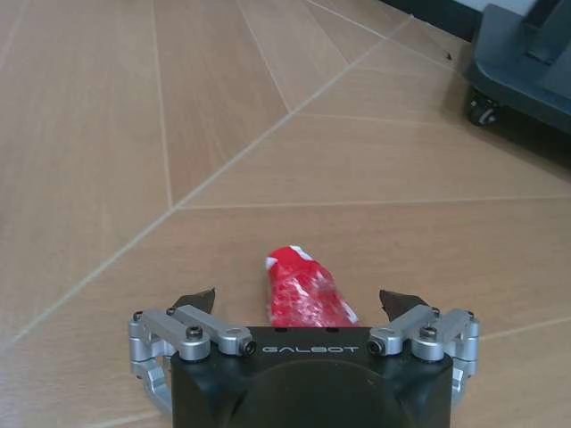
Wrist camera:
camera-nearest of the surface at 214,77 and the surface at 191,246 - the surface at 191,246
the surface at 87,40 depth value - 37.9 centimeters
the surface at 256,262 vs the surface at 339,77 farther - the surface at 339,77
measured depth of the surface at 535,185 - 41.5 centimeters
